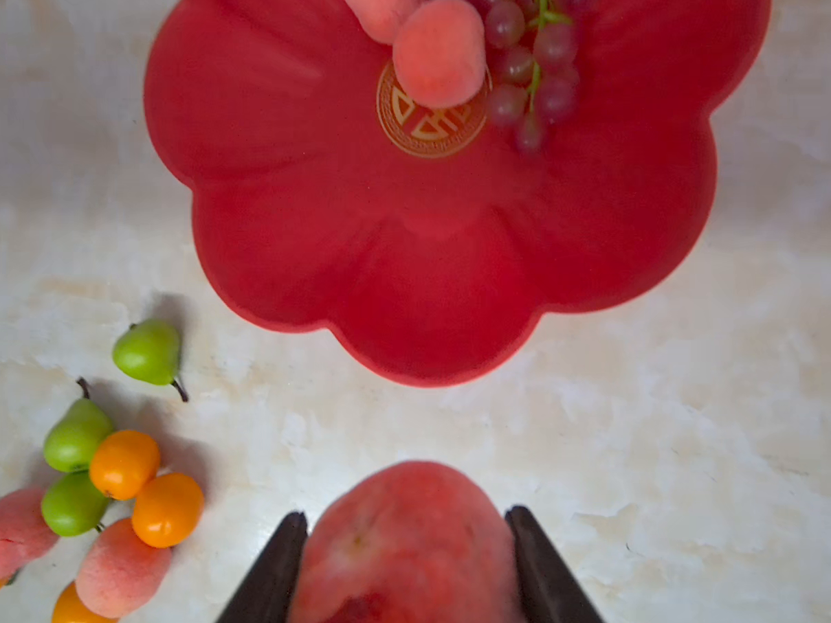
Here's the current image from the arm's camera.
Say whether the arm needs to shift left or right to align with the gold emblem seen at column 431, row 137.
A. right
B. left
A. right
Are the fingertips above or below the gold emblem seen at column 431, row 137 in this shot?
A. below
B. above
A. below
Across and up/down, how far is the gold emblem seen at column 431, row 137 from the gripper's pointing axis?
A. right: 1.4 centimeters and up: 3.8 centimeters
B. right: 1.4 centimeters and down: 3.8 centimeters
A. right: 1.4 centimeters and up: 3.8 centimeters
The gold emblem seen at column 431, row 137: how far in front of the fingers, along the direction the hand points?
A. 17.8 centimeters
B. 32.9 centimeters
A. 17.8 centimeters
